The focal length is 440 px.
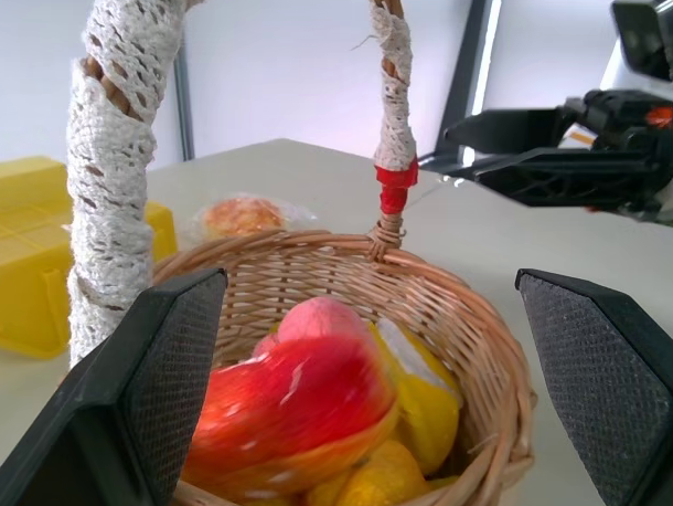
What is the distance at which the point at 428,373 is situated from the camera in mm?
236

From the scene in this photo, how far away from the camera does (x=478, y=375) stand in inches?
8.75

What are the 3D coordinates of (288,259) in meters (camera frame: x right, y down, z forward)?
(-0.030, 0.004, 0.274)

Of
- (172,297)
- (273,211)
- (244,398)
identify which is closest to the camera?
(172,297)

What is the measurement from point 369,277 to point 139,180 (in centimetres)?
19.9

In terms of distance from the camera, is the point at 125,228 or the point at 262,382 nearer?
the point at 125,228

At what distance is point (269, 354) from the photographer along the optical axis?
178mm

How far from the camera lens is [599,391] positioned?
0.239 ft

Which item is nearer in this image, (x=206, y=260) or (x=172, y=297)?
(x=172, y=297)

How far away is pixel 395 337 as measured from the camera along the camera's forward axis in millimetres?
257

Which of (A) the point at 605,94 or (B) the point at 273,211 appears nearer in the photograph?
(A) the point at 605,94

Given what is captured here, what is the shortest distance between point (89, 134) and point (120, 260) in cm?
2.6

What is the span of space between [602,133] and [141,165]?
8.64 inches

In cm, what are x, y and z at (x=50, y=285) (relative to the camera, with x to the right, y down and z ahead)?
(-19.7, 2.2, 29.5)

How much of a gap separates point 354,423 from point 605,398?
0.104 metres

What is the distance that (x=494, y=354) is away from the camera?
0.205 metres

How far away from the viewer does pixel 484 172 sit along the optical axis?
0.773ft

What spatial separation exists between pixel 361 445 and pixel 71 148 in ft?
0.435

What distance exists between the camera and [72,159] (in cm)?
8.9

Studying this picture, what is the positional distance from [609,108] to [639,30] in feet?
0.118

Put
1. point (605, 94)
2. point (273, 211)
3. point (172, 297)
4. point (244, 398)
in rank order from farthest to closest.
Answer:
point (273, 211), point (605, 94), point (244, 398), point (172, 297)

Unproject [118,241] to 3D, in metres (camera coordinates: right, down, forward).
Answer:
(-0.045, -0.002, 0.090)

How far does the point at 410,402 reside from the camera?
21.5 cm
